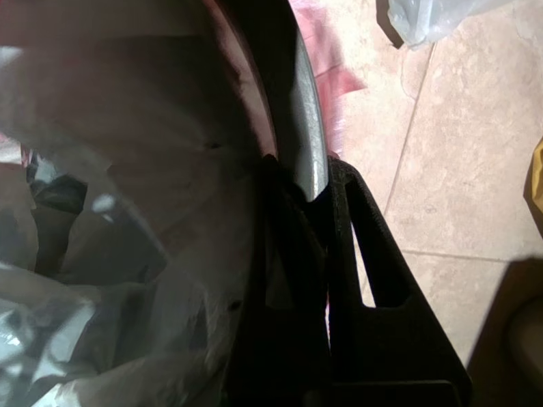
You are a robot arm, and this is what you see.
Which is closest to the camera between the surface at x=496, y=345 and the surface at x=463, y=114? Tell me briefly.
Answer: The surface at x=463, y=114, by the look of it.
Can you tell me whether the surface at x=524, y=332 or the surface at x=464, y=52 is closer to the camera? Answer in a sentence.
Answer: The nearer one is the surface at x=464, y=52.
How far from the camera would you say the surface at x=521, y=134 is in millimetres? Roughly is fine. Tell me briefly.
Answer: Maybe 446 mm.
distance camera the surface at x=487, y=155
Report lengths in millimetres. Roughly is fine. Answer in a sentence.
Answer: I'd say 447 mm.
